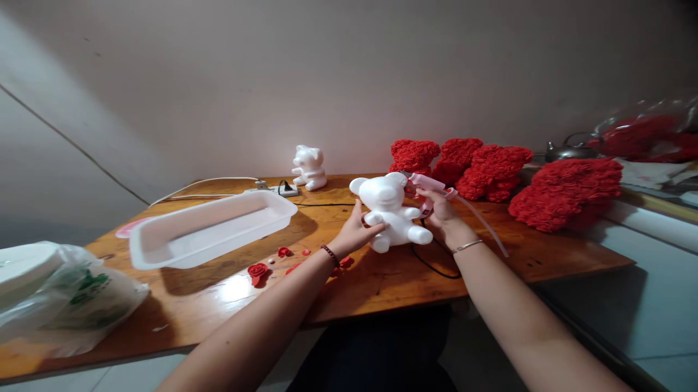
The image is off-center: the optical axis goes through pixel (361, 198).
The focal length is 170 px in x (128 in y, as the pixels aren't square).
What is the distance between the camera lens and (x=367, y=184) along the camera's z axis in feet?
1.167

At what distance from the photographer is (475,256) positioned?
0.971 feet

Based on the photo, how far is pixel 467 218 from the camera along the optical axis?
1.681ft

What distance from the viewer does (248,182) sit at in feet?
2.328

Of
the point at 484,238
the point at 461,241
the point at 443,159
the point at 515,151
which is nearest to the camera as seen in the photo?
the point at 461,241

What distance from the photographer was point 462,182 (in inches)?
24.81

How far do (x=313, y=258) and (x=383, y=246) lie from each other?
0.397 ft

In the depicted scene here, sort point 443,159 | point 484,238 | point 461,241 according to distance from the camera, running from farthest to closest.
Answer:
point 443,159, point 484,238, point 461,241

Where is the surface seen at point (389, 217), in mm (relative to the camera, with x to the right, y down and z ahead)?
(54, 50, 336)

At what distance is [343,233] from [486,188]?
543mm

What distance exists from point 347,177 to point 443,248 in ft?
1.825

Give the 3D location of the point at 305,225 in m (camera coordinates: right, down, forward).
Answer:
(-0.155, 0.100, 0.472)

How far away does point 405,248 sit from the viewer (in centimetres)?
38.8

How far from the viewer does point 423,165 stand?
584 millimetres

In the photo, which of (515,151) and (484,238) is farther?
(515,151)

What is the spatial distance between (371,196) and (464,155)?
522mm

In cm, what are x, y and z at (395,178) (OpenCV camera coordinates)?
(6.8, -5.4, 34.9)

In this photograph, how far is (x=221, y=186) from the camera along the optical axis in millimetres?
674

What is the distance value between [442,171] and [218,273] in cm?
80.6

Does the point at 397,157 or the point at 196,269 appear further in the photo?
the point at 397,157

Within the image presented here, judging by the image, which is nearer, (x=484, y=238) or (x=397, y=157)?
(x=484, y=238)

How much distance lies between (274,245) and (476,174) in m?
0.657

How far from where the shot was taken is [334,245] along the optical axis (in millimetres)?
282
